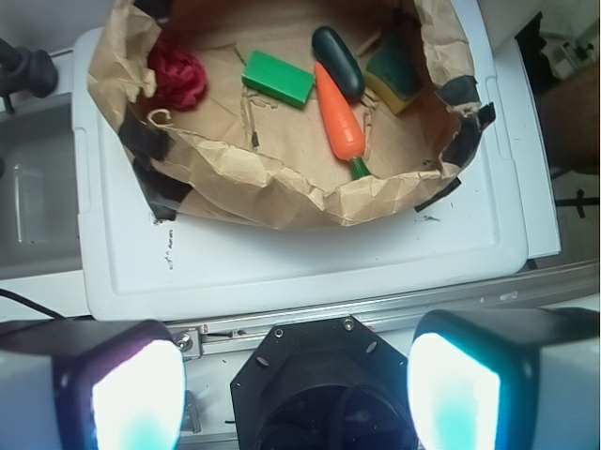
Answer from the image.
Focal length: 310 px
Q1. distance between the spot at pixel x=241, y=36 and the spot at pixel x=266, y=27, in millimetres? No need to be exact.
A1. about 25 mm

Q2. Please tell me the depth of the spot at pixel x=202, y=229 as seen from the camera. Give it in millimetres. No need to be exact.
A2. about 282 mm

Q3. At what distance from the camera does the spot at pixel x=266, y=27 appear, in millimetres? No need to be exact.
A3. about 288 mm

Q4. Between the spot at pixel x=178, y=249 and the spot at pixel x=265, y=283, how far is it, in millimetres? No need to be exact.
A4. about 84 mm

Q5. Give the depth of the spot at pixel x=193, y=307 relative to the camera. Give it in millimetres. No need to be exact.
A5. about 277 mm

